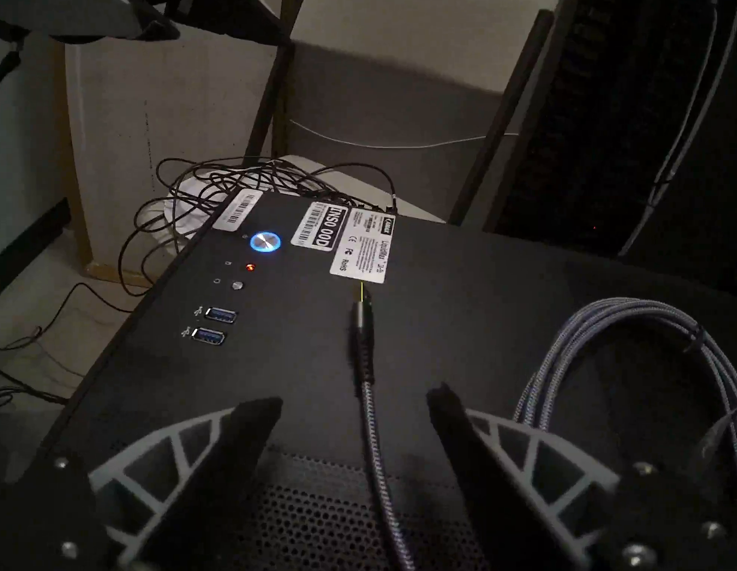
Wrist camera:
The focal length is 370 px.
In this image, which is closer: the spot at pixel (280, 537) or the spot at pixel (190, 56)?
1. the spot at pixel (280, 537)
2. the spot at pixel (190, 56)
1
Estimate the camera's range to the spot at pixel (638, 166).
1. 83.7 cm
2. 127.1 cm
1
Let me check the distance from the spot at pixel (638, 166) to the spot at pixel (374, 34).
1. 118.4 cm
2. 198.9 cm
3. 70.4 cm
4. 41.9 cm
3
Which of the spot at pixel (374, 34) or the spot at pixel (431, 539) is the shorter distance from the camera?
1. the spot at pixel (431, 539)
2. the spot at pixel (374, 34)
1
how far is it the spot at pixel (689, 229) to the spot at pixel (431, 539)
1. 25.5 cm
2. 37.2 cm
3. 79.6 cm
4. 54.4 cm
2
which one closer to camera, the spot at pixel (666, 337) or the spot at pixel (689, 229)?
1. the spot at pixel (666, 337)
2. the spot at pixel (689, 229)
1
